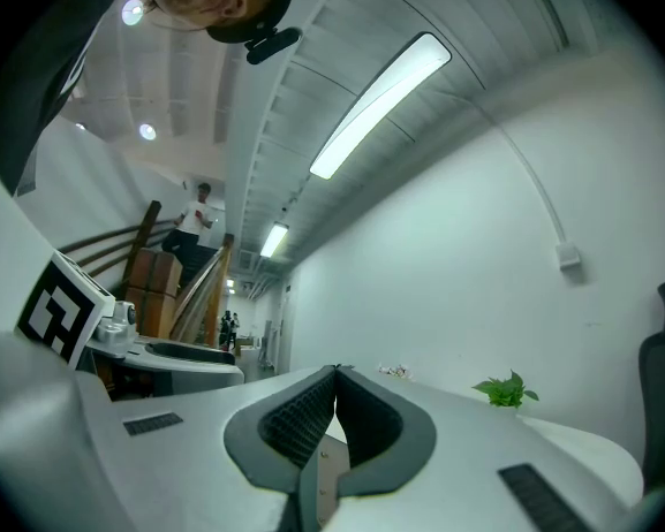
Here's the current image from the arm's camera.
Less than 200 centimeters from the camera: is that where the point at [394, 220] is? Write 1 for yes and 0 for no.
1

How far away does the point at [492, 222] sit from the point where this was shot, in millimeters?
The depth is 657 millimeters.

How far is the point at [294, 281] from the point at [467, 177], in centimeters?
Estimated: 304.4 centimeters.

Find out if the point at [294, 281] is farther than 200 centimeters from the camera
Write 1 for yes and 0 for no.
1

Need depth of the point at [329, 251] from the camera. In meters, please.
Roughly 2.235 meters from the viewpoint.

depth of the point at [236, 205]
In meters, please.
1.973 meters from the camera.

